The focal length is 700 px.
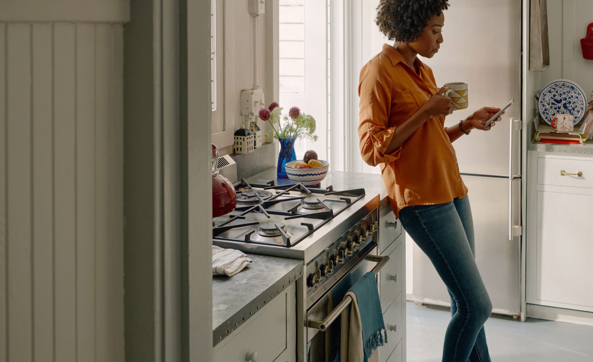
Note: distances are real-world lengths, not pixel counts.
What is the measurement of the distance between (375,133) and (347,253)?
414 mm

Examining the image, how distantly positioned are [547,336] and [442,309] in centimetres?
60

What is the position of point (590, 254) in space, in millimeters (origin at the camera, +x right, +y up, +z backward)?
(1549, -387, -3670)

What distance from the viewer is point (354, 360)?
2.15 m

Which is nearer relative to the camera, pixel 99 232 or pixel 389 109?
pixel 99 232

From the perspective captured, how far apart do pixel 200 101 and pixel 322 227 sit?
3.08ft

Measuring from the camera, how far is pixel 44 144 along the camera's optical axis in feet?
3.37

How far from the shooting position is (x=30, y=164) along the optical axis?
101 centimetres

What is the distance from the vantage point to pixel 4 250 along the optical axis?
97 cm

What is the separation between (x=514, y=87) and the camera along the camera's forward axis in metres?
3.59

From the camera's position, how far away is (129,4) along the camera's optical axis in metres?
1.15

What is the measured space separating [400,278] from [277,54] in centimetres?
115

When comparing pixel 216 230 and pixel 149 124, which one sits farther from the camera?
pixel 216 230

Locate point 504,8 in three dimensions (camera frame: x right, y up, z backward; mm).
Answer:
(1059, 877, -3567)

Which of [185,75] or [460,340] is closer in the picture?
[185,75]

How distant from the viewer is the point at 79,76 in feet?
3.54

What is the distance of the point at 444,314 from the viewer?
12.9 ft

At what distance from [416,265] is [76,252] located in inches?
120

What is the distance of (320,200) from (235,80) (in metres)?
0.75

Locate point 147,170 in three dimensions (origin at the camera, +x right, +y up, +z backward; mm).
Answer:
(-243, 17, -1161)

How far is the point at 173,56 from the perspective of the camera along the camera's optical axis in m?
1.18

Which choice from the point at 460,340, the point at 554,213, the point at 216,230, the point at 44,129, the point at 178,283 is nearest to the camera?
the point at 44,129

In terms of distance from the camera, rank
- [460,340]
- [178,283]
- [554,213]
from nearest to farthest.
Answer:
[178,283] < [460,340] < [554,213]
